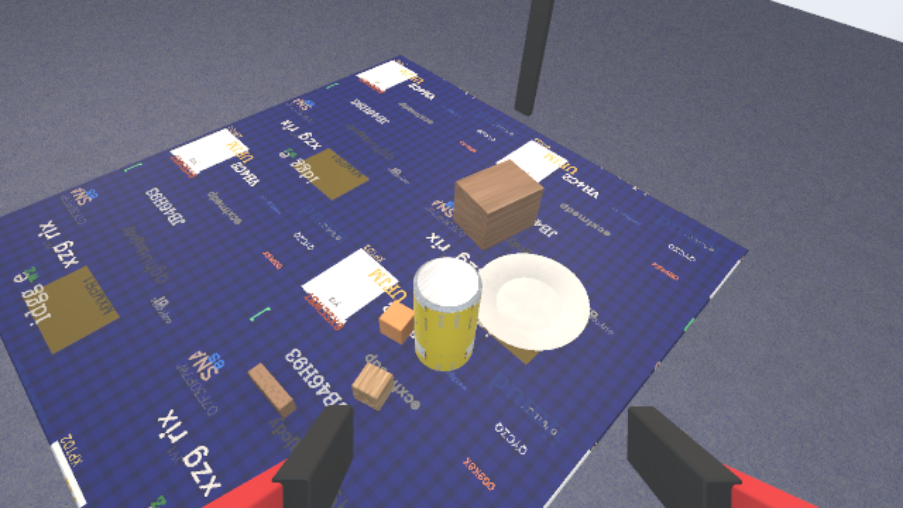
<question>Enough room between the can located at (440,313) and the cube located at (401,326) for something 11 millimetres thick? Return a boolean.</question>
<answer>False</answer>
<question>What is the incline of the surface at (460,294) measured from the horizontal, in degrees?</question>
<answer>1</answer>
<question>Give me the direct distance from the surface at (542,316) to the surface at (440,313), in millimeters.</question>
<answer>182</answer>
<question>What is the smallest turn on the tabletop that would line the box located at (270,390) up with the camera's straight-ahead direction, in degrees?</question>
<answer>49</answer>
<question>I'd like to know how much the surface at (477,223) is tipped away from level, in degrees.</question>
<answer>90</answer>
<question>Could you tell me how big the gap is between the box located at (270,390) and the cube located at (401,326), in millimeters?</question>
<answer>119</answer>
